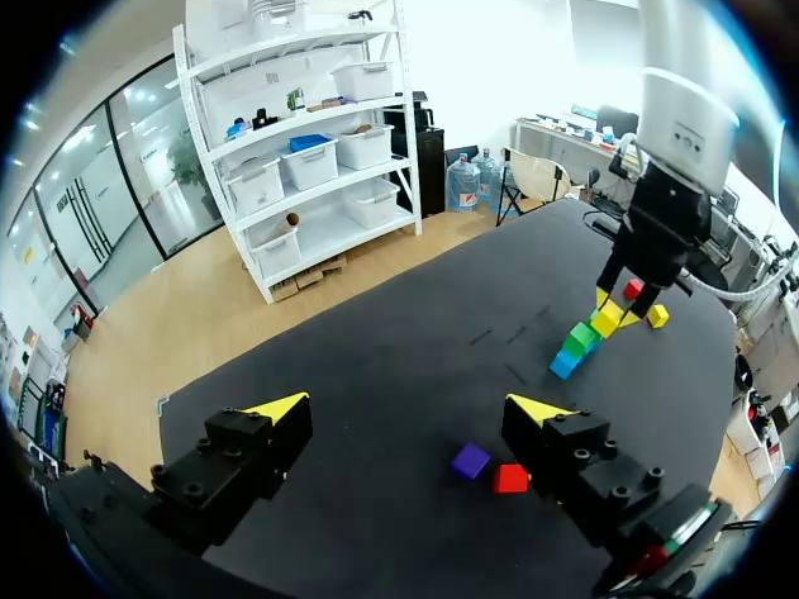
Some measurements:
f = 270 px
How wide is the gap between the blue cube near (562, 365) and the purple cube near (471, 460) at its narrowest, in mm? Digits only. 150
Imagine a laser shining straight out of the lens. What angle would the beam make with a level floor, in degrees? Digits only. 46
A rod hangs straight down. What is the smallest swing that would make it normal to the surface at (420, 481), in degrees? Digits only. 0
